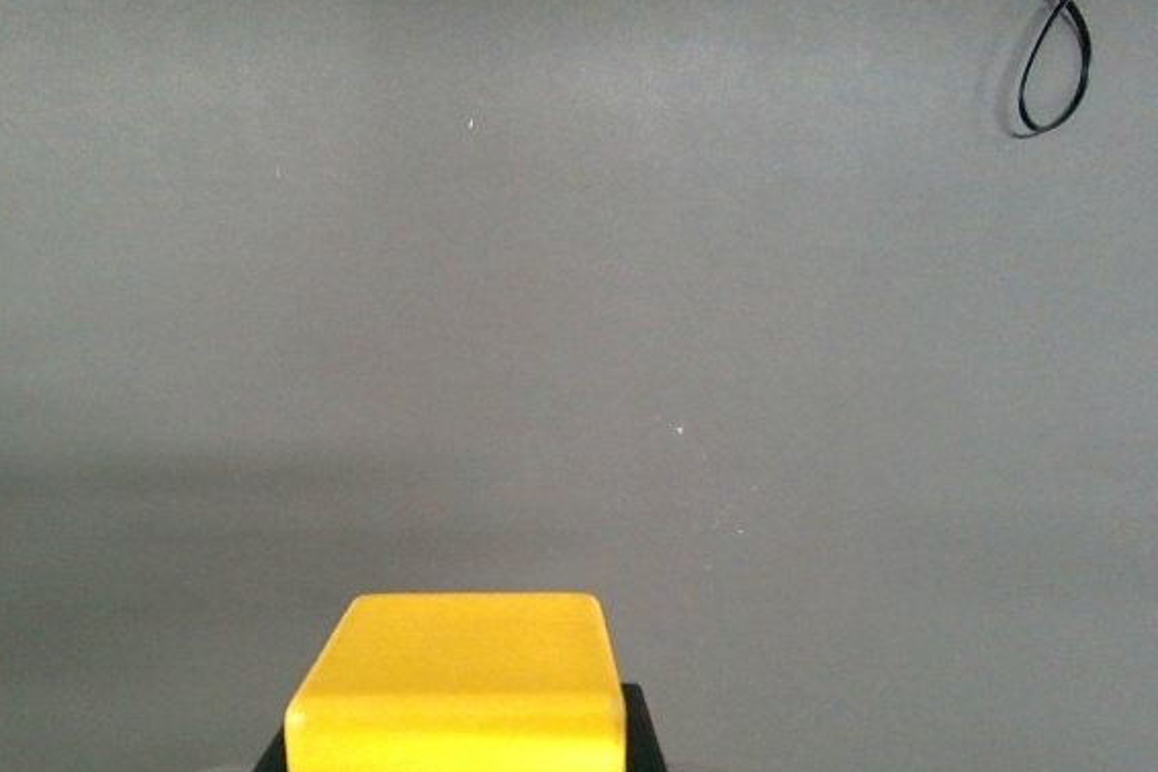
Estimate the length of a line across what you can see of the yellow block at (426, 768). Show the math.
True span ~ 4.6 cm
Opposite edges: (289, 768), (622, 768)
Span in pixels = 622 - 289 = 333 px
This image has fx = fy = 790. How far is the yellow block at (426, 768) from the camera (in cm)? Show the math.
Depth = focal length * true span / span in pixels = 790 * 4.6 / 333 = 10.9 cm
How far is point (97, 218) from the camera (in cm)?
49.4
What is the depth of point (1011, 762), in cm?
60.1
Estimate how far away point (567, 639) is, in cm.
13.0
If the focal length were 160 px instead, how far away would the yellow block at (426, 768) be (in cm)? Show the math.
Depth = focal length * true span / span in pixels = 160 * 4.6 / 333 = 2.2 cm
